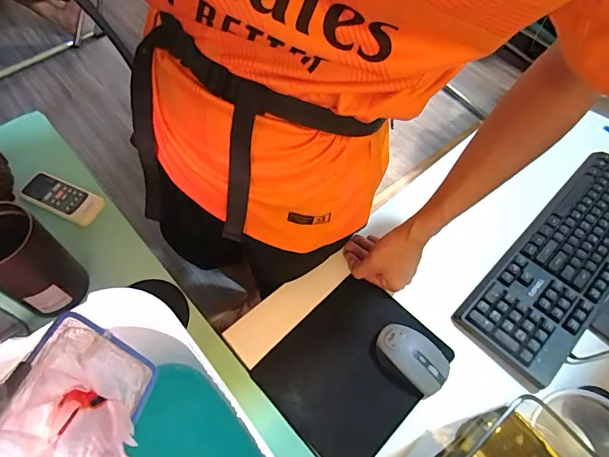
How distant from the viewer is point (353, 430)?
0.517 metres

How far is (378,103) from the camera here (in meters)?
0.362

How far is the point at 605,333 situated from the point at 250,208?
511 mm

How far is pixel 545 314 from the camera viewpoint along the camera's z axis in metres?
0.573

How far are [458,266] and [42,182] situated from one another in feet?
2.586

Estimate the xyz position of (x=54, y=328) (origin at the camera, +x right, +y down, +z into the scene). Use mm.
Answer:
(-131, 52, 219)

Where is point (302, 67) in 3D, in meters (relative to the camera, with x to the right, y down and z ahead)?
(-0.002, -0.128, 0.332)

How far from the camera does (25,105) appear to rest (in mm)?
1850

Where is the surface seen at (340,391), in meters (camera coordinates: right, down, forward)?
(0.046, 0.211, 0.541)

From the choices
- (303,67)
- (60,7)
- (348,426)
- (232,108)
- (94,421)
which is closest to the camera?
(94,421)

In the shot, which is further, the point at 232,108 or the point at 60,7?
the point at 60,7

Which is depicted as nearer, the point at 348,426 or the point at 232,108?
the point at 232,108

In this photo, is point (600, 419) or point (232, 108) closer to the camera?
point (232, 108)

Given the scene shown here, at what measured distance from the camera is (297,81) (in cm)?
33.9

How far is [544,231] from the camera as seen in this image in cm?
64.6

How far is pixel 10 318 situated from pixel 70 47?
190.0 centimetres

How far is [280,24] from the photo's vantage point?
0.958ft

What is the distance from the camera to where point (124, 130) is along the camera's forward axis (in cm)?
181.5

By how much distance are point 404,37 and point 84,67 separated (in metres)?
2.090

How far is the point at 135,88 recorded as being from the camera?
45.4 cm

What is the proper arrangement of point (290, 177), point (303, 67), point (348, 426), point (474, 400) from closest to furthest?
point (303, 67)
point (290, 177)
point (348, 426)
point (474, 400)

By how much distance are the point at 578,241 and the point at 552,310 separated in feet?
0.432

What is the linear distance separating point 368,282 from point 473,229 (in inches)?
15.39
